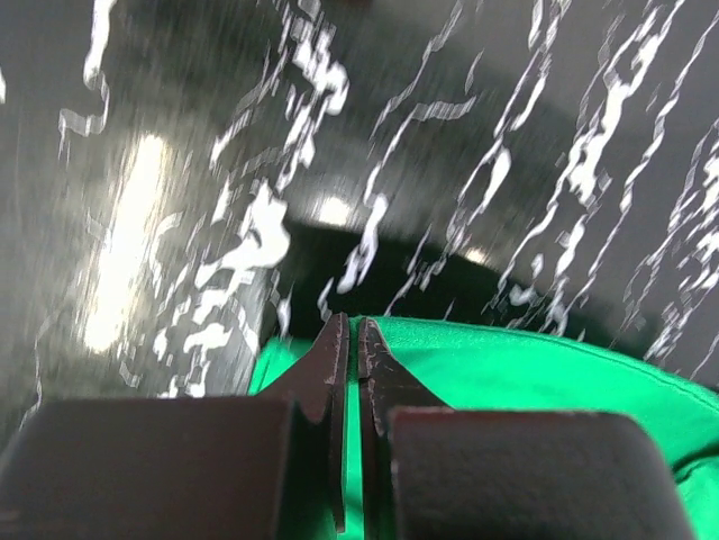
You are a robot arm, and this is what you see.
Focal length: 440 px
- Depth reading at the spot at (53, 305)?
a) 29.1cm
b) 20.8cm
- b
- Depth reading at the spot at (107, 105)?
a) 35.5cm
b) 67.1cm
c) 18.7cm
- c
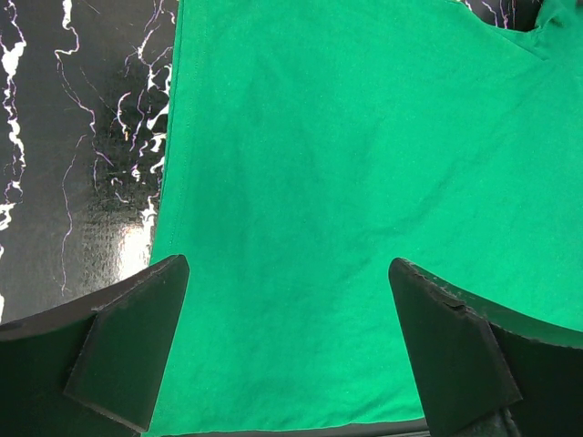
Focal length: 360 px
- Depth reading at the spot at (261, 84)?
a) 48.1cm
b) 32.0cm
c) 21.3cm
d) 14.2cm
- b
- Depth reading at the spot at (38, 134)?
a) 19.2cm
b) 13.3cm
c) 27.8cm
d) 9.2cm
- c
